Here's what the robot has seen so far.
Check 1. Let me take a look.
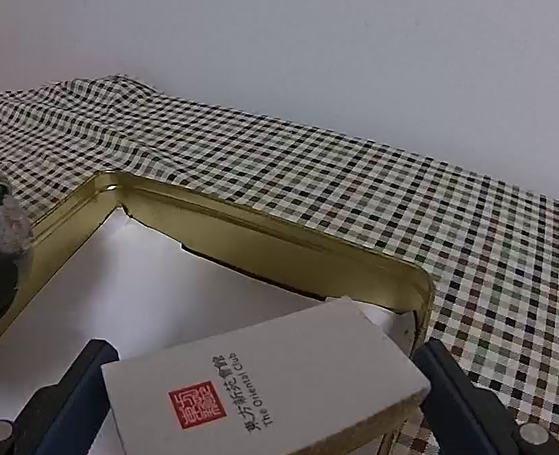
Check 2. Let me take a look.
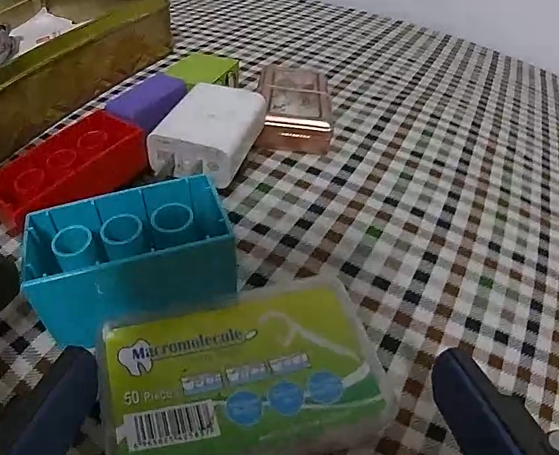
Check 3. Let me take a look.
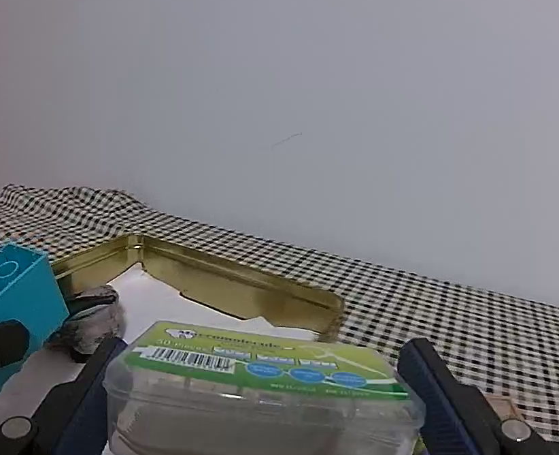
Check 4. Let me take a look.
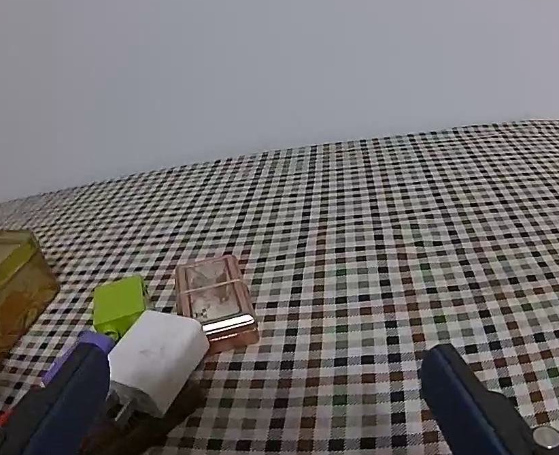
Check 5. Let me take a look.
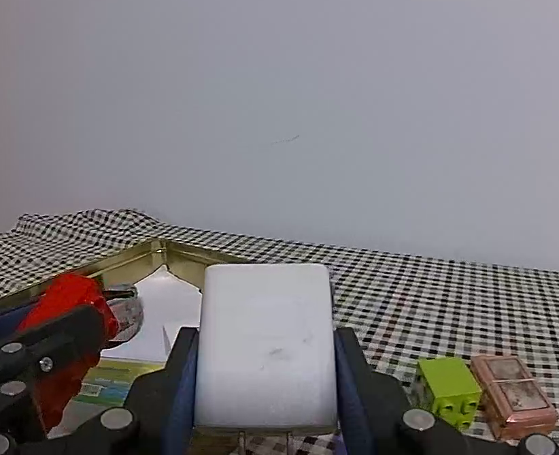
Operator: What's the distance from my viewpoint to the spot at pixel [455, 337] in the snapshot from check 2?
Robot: 14.8 centimeters
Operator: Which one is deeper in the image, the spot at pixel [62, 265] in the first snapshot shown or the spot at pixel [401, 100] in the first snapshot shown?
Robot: the spot at pixel [401, 100] in the first snapshot shown
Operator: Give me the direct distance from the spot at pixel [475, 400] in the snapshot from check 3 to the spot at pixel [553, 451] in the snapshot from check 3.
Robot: 2.3 centimeters
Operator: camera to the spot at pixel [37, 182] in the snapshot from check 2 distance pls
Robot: 16.2 centimeters
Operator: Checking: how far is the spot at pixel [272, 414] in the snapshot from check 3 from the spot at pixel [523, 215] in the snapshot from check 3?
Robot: 43.9 centimeters
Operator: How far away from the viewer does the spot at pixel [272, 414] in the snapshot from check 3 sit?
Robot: 8.6 centimeters
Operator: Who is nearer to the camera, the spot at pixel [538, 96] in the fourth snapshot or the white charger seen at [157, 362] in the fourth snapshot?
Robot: the white charger seen at [157, 362] in the fourth snapshot
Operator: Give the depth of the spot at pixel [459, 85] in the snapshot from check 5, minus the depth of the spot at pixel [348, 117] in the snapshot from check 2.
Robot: 18.3 centimeters
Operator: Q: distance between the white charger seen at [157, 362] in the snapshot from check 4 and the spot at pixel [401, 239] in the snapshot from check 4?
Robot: 17.5 centimeters
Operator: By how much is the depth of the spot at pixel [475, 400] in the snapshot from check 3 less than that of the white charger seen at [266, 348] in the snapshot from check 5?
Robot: 3.4 centimeters
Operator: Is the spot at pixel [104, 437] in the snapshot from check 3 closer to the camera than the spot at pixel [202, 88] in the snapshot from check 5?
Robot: yes
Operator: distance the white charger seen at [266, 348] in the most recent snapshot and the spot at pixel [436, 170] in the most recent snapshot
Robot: 41.0 centimeters
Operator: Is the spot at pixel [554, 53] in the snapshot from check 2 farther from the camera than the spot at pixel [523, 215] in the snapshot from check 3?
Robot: no
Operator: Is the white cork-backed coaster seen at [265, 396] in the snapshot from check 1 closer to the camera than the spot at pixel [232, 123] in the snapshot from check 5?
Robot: yes
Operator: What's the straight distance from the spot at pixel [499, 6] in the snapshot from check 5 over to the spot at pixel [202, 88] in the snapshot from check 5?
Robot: 38.0 centimeters
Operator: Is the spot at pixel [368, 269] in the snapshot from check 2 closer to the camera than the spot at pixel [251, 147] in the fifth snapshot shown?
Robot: yes
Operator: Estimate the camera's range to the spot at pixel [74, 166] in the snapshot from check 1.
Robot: 40.0 centimeters
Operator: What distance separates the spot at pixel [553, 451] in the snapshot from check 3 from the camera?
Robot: 6.5 centimeters
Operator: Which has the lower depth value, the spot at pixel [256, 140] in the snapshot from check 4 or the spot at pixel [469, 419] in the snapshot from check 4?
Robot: the spot at pixel [469, 419] in the snapshot from check 4
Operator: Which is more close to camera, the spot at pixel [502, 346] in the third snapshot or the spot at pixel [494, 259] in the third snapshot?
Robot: the spot at pixel [502, 346] in the third snapshot
